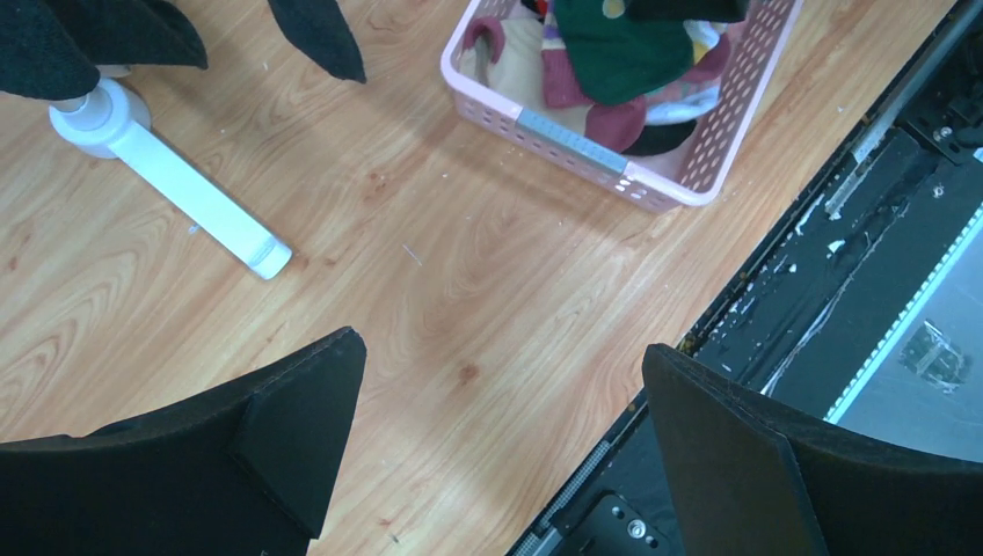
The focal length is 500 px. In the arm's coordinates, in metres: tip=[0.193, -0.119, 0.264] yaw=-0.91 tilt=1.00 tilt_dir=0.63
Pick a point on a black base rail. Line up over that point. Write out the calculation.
Black base rail: pixel (835, 290)
Spot straight below the gripper: (485, 345)
Gap right in the image ~ 0.298 m
Gap up in the image ~ 0.053 m
Image right, in the arm's axes = (cos(yaw), sin(yaw)) = (cos(-0.91), sin(-0.91)) = (0.614, -0.790)
Image up, in the arm's axes = (-sin(yaw), cos(yaw)) = (0.790, 0.614)
Move = gap right * image right + gap up * image up = 0.298 * (0.614, -0.790) + 0.053 * (0.790, 0.614) = (0.225, -0.203) m
Target = tip + move = (0.193, -0.119) + (0.225, -0.203) = (0.418, -0.322) m
Length of the move = sqrt(0.225**2 + (-0.203)**2) = 0.303 m
Lined up before moving (within 0.02 m)? 0.303 >= 0.02, so no
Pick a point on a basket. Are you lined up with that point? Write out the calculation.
Basket: pixel (580, 127)
Spot straight below the gripper: (485, 345)
Gap right in the image ~ 0.067 m
Gap up in the image ~ 0.167 m
Image right, in the arm's axes = (cos(yaw), sin(yaw)) = (cos(-0.91), sin(-0.91)) = (0.614, -0.790)
Image up, in the arm's axes = (-sin(yaw), cos(yaw)) = (0.790, 0.614)
Move = gap right * image right + gap up * image up = 0.067 * (0.614, -0.790) + 0.167 * (0.790, 0.614) = (0.173, 0.050) m
Target = tip + move = (0.193, -0.119) + (0.173, 0.050) = (0.366, -0.069) m
Length of the move = sqrt(0.173**2 + 0.050**2) = 0.180 m
Lined up (within 0.02 m)? 0.180 >= 0.02, so no
